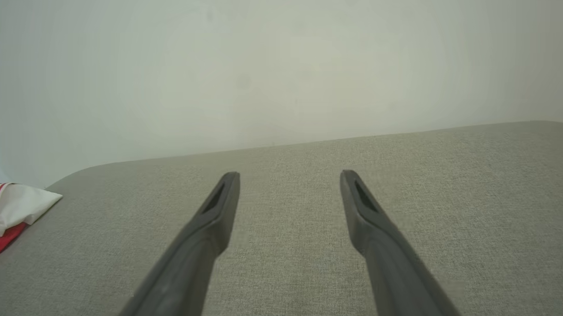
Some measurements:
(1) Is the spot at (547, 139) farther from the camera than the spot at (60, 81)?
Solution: no
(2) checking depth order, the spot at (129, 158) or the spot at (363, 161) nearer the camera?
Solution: spot at (363, 161)
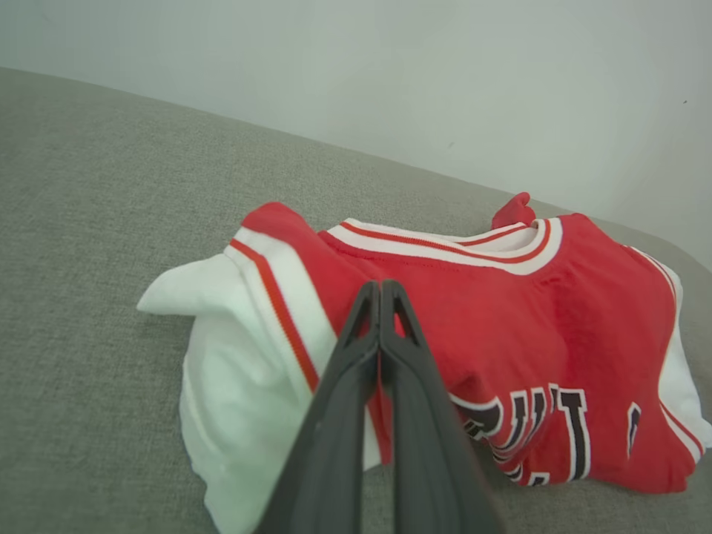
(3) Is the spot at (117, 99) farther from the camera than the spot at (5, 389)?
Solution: yes
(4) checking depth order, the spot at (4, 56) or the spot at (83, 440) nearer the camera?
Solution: spot at (83, 440)
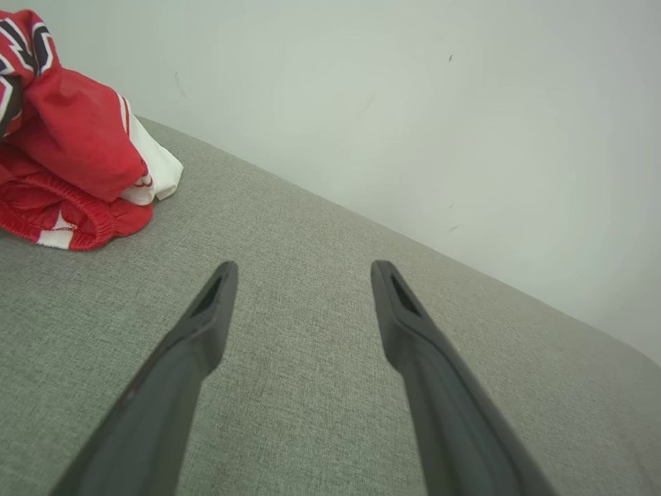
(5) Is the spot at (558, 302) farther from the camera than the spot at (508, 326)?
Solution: yes
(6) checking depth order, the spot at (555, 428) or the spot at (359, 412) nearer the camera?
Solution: spot at (359, 412)
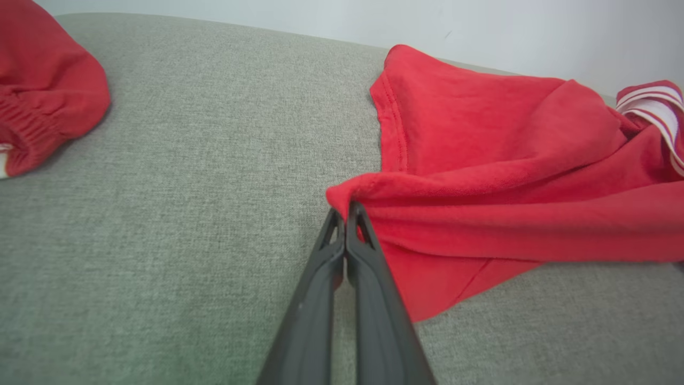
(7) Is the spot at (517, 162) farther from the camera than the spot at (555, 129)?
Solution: no
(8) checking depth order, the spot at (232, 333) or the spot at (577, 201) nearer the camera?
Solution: spot at (232, 333)
